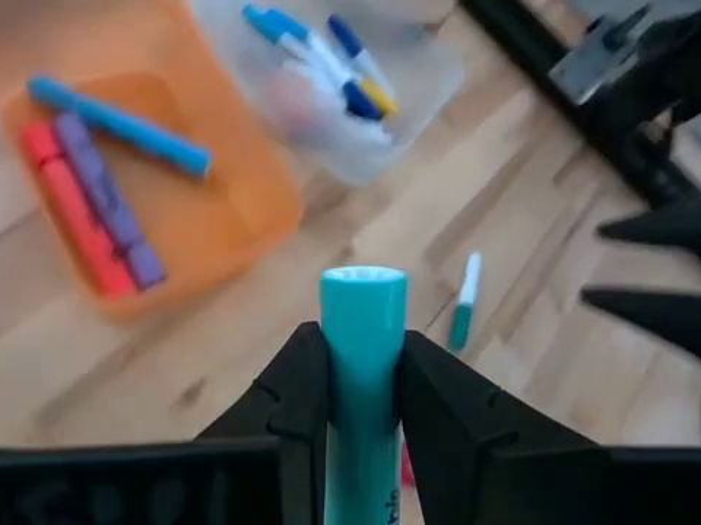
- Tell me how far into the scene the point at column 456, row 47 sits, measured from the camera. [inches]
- 19.5 in.
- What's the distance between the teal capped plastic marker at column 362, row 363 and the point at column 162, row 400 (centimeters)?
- 21.5 cm.
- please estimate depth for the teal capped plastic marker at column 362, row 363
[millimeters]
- 91 mm.
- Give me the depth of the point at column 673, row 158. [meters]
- 0.544 m.
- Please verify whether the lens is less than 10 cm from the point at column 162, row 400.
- No.
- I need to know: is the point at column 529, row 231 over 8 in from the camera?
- Yes.
